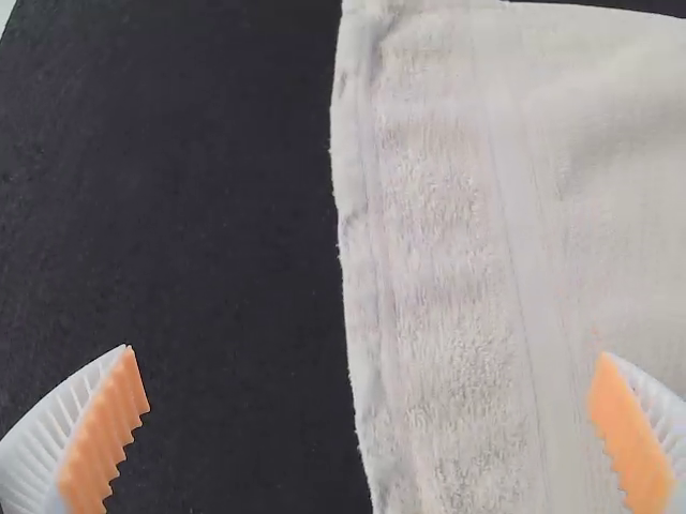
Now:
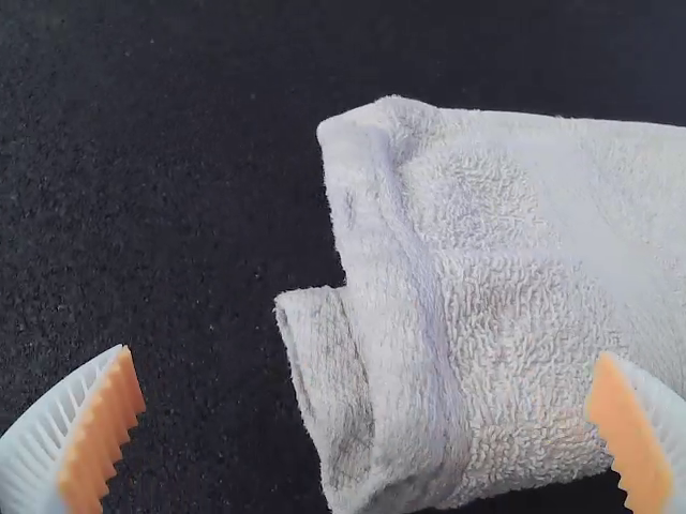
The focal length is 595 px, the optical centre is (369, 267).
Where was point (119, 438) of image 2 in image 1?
on the gripper
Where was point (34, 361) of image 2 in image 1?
[146, 480]
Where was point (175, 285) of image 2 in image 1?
[254, 435]
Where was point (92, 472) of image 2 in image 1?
on the gripper
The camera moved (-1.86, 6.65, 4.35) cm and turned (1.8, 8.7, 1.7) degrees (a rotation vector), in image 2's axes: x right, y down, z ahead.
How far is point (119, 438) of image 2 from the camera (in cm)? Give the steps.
Match in image 1: it moves with the camera, so can't triangulate
Depth by eye ≈ 9.8 cm
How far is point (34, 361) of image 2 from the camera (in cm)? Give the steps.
Match in image 1: (146, 480)
Lens distortion: too large to triangulate
Depth by eye ≈ 14.3 cm
